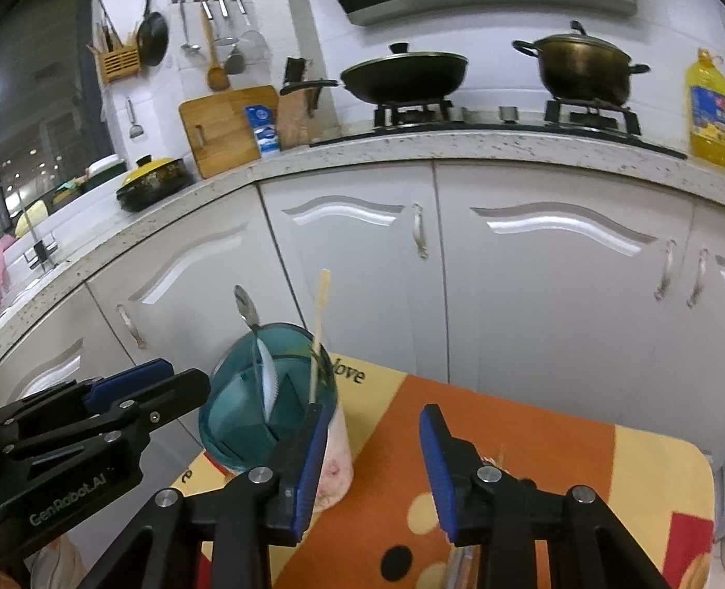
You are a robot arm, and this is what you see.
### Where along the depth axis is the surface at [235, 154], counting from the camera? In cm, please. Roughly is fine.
94

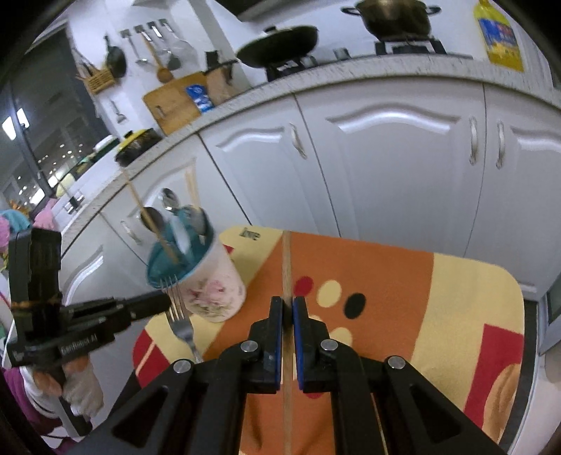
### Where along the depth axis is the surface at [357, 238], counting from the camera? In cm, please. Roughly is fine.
72

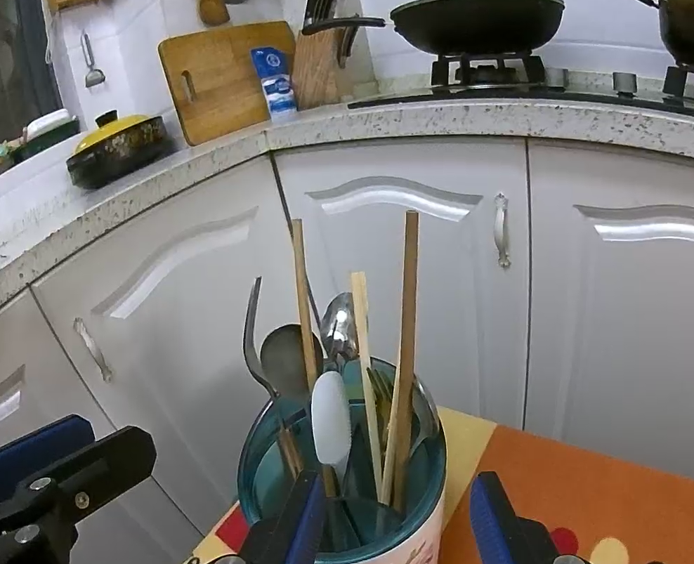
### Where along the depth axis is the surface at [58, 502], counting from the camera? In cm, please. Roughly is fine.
8

